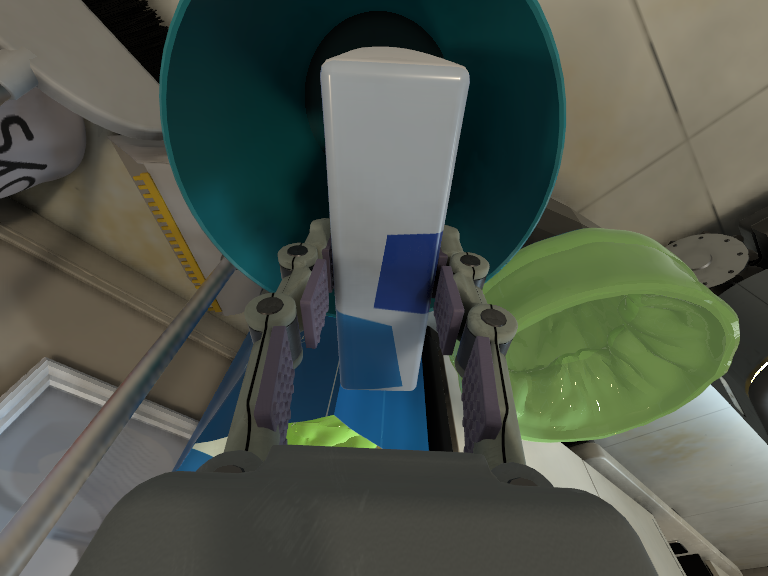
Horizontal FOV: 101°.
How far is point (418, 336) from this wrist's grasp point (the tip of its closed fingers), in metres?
0.04

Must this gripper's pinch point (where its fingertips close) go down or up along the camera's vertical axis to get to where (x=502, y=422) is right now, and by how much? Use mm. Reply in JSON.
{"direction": "down", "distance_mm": 42}

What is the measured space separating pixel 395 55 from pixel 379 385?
142mm

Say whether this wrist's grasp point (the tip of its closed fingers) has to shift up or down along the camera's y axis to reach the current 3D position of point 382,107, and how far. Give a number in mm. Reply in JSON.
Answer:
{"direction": "up", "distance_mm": 40}

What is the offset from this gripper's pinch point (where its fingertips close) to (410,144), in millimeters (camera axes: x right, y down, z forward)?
(8, -32, -45)

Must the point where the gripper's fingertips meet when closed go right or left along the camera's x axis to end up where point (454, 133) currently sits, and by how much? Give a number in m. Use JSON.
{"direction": "right", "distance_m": 0.021}

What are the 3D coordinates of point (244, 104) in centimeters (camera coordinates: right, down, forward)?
(-11.4, -15.1, 26.1)

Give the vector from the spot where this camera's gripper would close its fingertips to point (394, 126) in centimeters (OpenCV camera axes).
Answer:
(0.3, -3.6, -4.8)

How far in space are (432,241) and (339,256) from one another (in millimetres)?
35

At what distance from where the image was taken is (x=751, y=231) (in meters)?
0.47

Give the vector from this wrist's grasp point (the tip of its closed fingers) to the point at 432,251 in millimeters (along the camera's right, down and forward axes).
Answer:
(18, -3, -22)

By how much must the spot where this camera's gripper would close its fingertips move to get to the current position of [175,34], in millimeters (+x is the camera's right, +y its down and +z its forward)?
(-100, -111, 14)

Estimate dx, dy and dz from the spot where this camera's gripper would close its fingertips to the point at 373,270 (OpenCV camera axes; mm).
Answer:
(-4, 4, -17)

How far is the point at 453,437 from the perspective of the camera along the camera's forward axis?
1.419ft

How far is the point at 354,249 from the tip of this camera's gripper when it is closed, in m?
0.03

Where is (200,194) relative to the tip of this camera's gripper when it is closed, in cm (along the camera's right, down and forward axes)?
(-12.4, -5.2, 7.6)

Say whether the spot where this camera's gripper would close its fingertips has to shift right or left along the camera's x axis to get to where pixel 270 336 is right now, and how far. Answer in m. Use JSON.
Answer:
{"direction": "left", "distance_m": 0.031}

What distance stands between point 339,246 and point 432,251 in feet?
0.11

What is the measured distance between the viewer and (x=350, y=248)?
0.12 metres

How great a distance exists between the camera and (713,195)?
0.49 m
